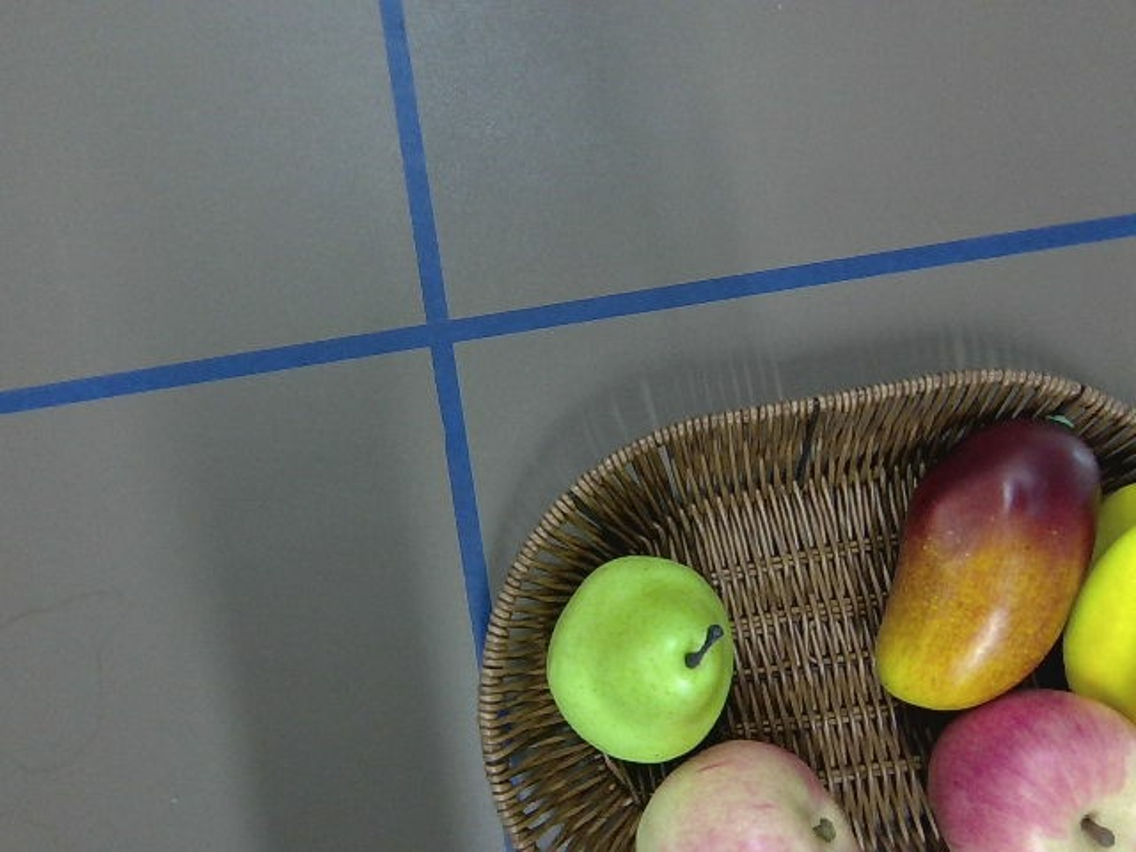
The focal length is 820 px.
> Is the mango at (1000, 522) closer to the left or right edge of the photo?
right
> If the mango and the green pear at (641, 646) are sorted by x with reverse=False, which ends up last, the mango or the green pear?
the mango
> From the viewpoint of someone looking back toward the camera, is the wicker basket at (778, 497) on their right or left?
left
